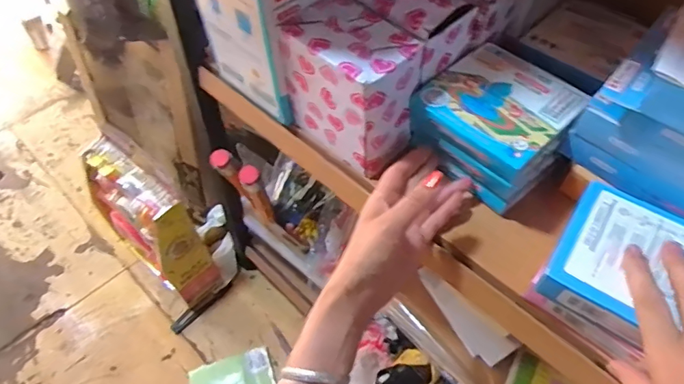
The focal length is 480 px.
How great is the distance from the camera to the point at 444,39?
429 millimetres

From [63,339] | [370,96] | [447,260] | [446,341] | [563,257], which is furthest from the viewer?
[63,339]

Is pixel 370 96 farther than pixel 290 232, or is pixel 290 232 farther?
pixel 290 232

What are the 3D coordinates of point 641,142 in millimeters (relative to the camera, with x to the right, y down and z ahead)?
(234, -39, 373)

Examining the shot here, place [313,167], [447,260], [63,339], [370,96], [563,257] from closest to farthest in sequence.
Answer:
[563,257]
[370,96]
[447,260]
[313,167]
[63,339]

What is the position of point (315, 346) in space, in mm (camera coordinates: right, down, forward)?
(-20, 120, 369)

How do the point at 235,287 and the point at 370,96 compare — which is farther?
the point at 235,287

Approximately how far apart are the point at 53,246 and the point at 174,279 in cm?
35.9

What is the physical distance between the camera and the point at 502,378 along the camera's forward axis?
0.598 metres

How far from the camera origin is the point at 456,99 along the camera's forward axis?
1.426 ft

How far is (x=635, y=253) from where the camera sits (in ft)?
1.127

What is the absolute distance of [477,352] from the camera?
2.039ft

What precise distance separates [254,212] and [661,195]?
0.625 metres

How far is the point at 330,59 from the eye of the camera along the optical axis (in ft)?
1.331

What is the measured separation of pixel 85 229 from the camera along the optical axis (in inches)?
41.20

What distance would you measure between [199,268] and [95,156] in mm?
276

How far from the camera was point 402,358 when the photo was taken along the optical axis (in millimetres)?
655

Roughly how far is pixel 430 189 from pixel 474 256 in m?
0.084

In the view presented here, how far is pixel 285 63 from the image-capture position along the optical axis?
461 millimetres

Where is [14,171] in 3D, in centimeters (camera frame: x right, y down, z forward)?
(-77.6, -4.9, 112.6)

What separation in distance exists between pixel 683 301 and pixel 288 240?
60.1cm

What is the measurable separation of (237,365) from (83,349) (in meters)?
0.297

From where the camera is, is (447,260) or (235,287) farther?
(235,287)
